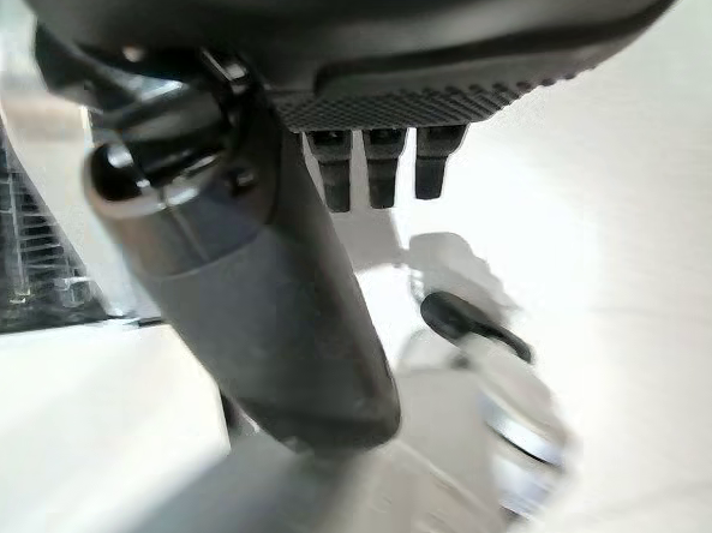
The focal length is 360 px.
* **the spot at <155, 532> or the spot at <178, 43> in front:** The spot at <178, 43>
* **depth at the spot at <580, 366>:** 55.8 cm
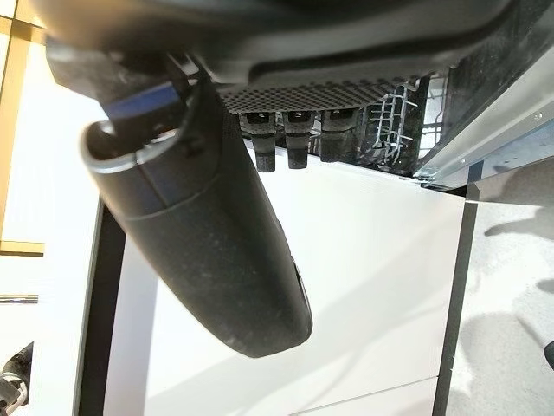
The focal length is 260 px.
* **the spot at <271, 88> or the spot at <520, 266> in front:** The spot at <271, 88>
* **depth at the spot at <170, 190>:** 5.2 cm
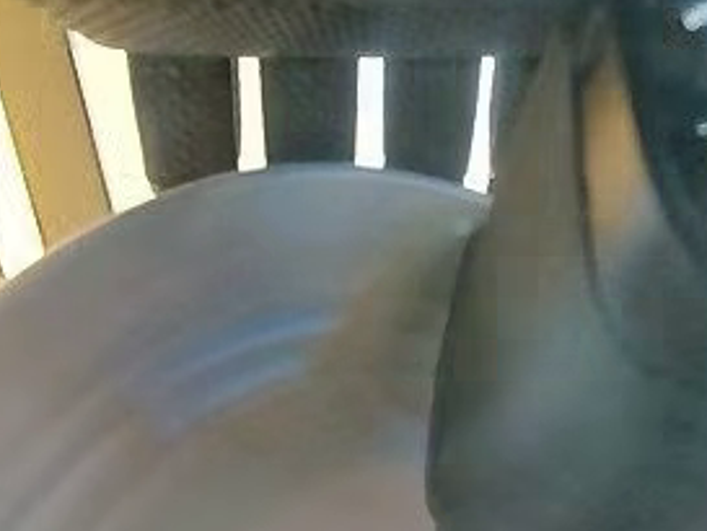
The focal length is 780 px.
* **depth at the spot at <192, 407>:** 8.5 cm
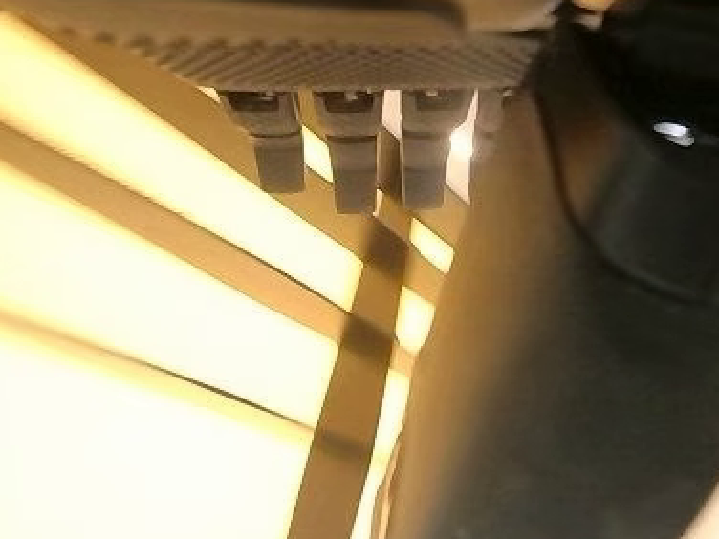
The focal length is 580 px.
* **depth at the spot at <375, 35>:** 6.0 cm
